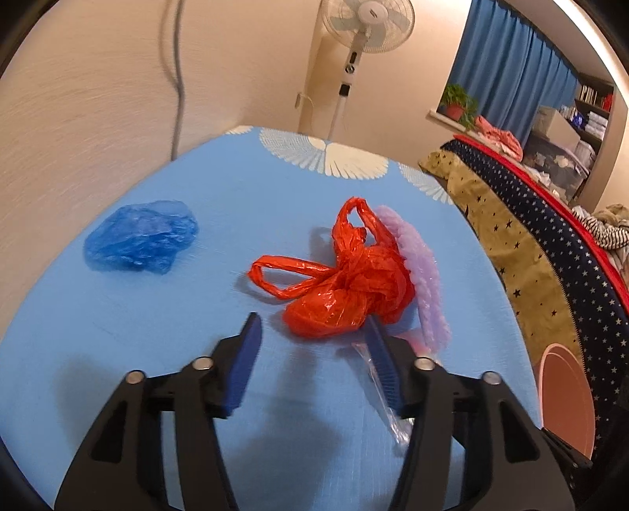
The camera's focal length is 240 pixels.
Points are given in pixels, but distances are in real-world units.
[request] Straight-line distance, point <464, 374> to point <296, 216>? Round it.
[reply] 22 cm
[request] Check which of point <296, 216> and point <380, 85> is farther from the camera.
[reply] Point <380, 85>
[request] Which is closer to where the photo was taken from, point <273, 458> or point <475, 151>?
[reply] Point <273, 458>
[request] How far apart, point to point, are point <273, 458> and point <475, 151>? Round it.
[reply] 99 cm
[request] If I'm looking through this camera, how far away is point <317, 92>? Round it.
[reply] 117 cm
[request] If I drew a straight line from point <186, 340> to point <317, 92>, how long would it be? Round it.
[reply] 145 cm
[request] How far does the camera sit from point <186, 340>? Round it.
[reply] 13 cm
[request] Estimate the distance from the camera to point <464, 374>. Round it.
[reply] 15 cm
